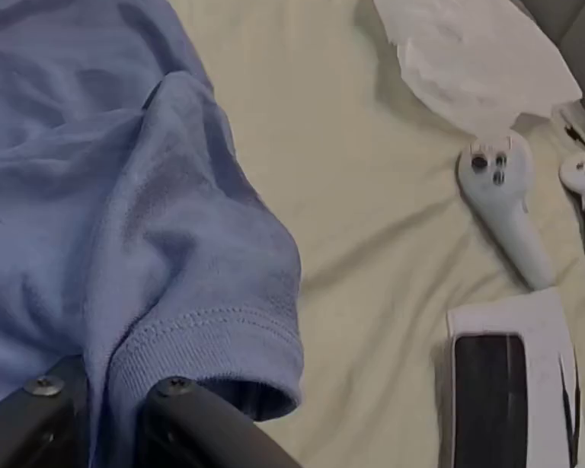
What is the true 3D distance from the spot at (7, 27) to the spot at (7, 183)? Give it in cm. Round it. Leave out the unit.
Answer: 16
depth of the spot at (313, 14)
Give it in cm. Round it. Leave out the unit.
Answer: 41
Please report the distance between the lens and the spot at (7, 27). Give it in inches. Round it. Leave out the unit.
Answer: 9
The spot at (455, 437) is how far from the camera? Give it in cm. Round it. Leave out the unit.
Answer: 25
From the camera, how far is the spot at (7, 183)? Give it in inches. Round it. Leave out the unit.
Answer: 7
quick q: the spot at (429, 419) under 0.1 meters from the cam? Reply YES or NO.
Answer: NO.
